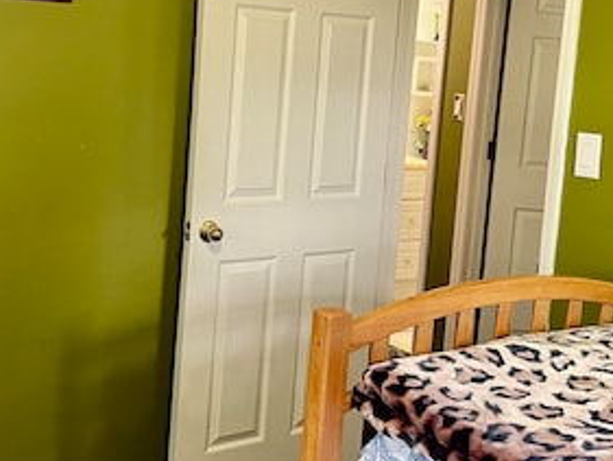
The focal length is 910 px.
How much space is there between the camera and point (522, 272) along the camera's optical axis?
3.98 meters

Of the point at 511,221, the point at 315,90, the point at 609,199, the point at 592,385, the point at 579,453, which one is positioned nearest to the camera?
the point at 579,453

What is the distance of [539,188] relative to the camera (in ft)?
13.1

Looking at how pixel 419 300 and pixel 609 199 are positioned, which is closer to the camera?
pixel 419 300

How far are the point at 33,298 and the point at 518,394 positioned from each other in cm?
147

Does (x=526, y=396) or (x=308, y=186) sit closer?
(x=526, y=396)

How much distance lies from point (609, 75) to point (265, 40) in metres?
0.98

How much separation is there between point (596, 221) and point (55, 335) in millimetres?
1523

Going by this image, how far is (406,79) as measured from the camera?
295cm

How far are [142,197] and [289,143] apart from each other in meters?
0.46

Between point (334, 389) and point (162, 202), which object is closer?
point (334, 389)

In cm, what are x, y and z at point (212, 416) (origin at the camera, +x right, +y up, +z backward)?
(-27, -54, -280)

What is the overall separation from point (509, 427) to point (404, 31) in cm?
167

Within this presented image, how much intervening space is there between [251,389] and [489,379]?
126 cm

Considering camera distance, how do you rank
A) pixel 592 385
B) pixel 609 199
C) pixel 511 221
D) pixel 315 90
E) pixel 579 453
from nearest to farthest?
pixel 579 453 → pixel 592 385 → pixel 609 199 → pixel 315 90 → pixel 511 221

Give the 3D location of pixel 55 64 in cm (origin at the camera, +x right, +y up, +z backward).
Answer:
(-68, 45, -248)

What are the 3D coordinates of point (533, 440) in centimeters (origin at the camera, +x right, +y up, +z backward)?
(37, -34, -149)

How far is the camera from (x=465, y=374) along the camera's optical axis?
173cm

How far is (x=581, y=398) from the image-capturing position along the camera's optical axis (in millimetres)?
1644

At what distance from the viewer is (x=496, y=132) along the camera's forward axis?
396cm

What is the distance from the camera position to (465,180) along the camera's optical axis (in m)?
3.98

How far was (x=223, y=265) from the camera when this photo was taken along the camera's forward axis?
2705 millimetres

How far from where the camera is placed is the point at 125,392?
9.24 feet
